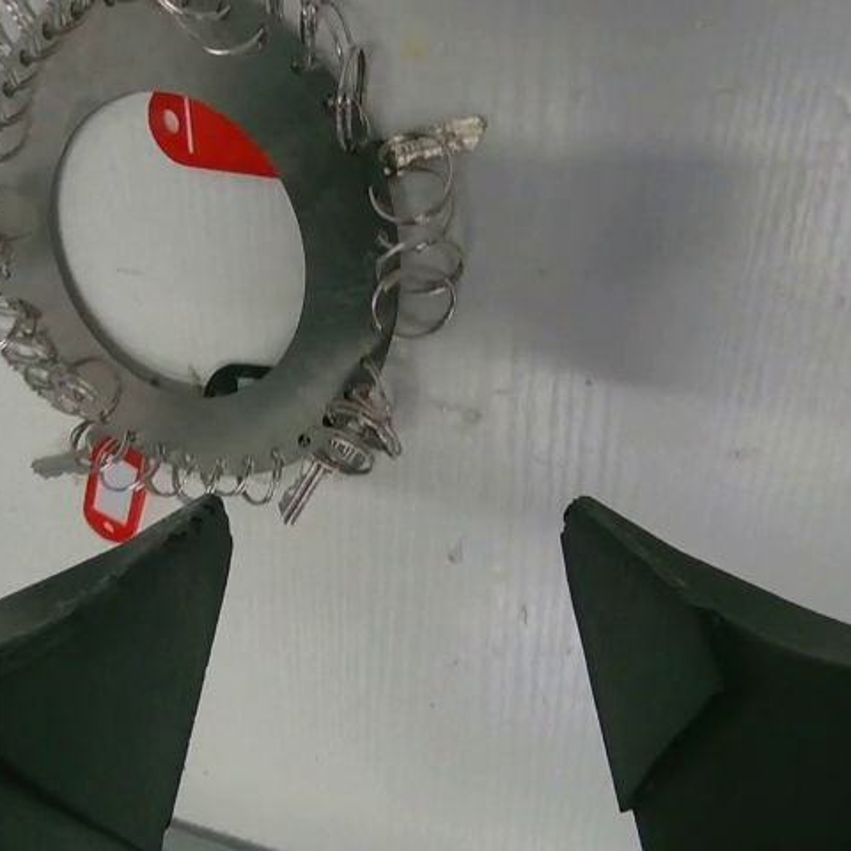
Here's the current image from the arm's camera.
- Estimate the red tag located at x=194, y=133's real width, not how big it looks in the image. In centimeters, please.
= 1.4
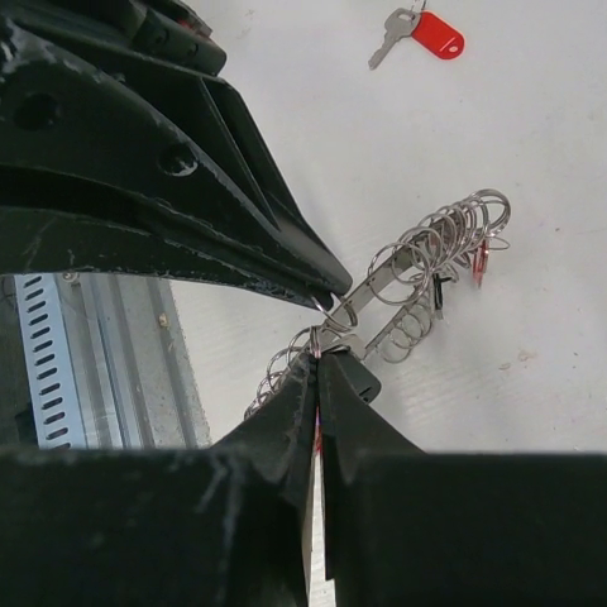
- Estimate the red-headed key located at x=435, y=34's real width, not how big it looks in the image. In centimeters, please.
= 2.3
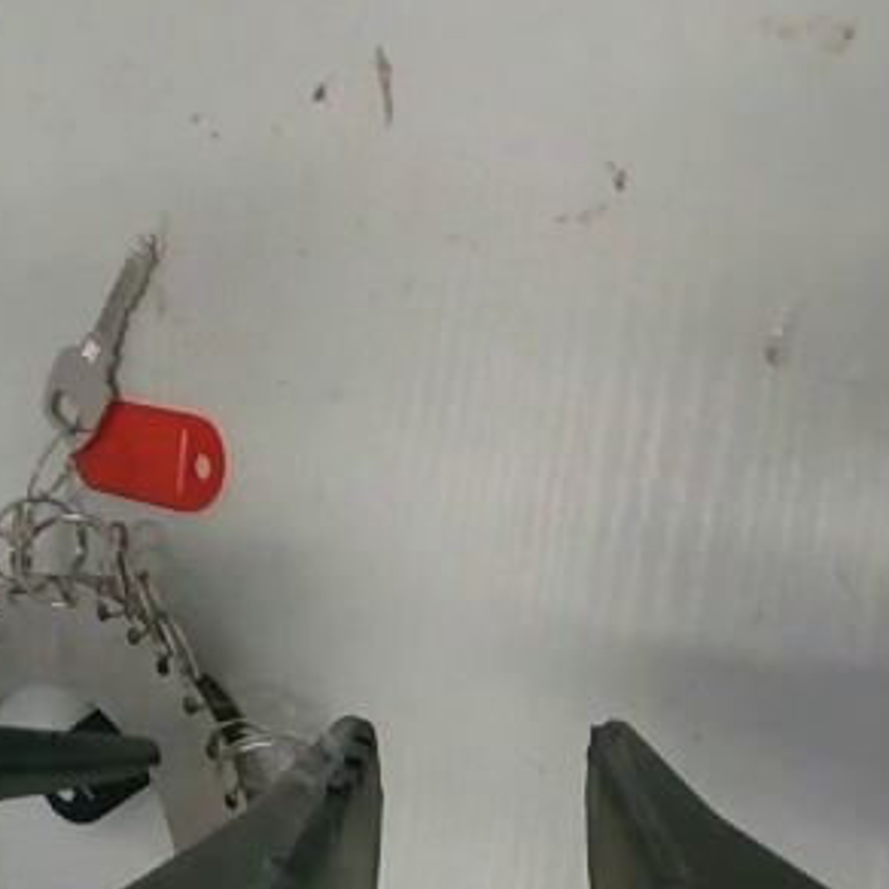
- Estimate the red key located at x=147, y=455's real width, not how big it looks in the image. In centimeters, please.
= 2.2
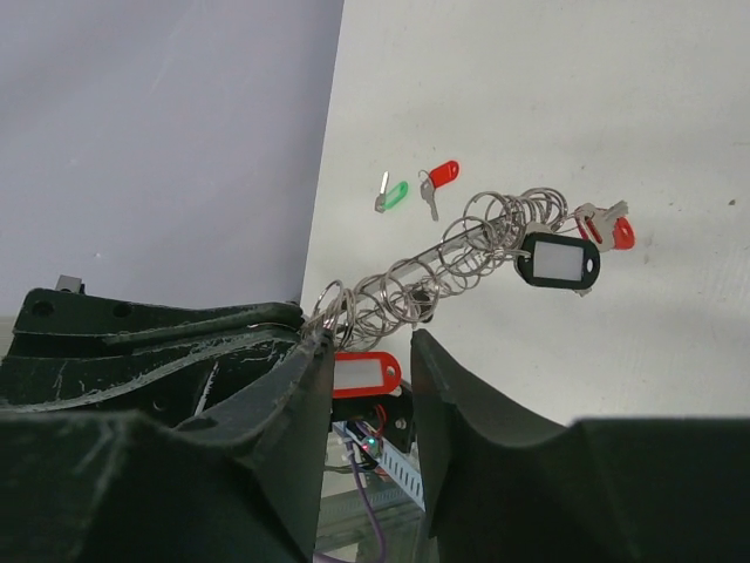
- Estimate the black-framed tag located at x=564, y=263's real width, not how big it looks in the image. In centimeters, please.
= 2.1
